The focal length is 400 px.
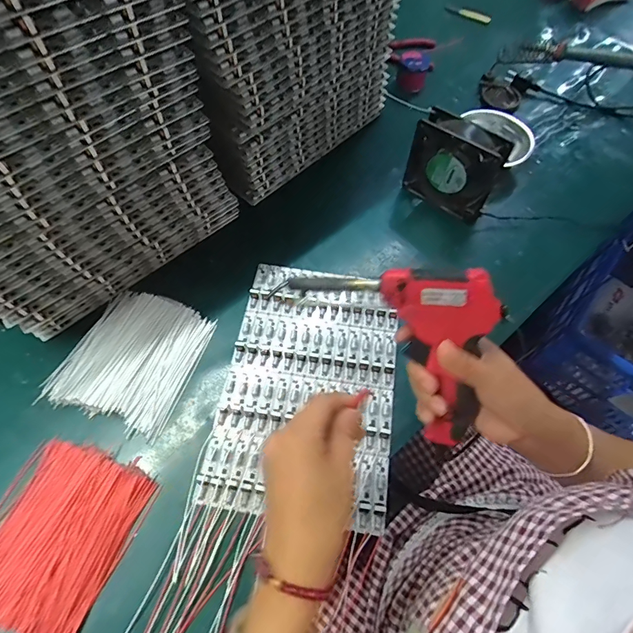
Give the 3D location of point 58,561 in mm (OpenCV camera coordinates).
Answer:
(-235, 223, 368)

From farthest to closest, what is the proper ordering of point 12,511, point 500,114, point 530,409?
point 500,114 > point 12,511 > point 530,409

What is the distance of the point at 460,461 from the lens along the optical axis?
1.701 ft

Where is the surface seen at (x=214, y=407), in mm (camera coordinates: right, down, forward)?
(-115, 103, 454)

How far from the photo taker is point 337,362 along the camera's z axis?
475 millimetres

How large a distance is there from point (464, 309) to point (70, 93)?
37.2 cm

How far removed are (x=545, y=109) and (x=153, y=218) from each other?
2.203ft

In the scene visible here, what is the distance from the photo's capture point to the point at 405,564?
44.2 cm

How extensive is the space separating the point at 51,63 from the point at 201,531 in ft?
1.400

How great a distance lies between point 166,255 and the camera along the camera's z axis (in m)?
0.540

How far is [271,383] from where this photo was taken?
46.7cm

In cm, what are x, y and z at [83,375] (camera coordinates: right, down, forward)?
(-26.4, 6.7, 45.4)

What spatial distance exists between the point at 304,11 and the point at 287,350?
38.0cm

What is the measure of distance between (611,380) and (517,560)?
803mm

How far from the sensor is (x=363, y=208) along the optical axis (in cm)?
62.7

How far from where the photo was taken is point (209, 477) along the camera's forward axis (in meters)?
0.409

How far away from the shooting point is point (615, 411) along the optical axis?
924 millimetres

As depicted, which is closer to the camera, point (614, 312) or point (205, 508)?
point (205, 508)

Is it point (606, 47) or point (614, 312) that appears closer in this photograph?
point (606, 47)

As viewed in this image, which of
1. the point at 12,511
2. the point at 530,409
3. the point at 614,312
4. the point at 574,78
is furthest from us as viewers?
the point at 614,312

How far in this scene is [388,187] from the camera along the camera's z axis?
0.633m

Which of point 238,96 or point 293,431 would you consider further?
point 238,96

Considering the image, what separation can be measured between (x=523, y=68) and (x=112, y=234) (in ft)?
2.396
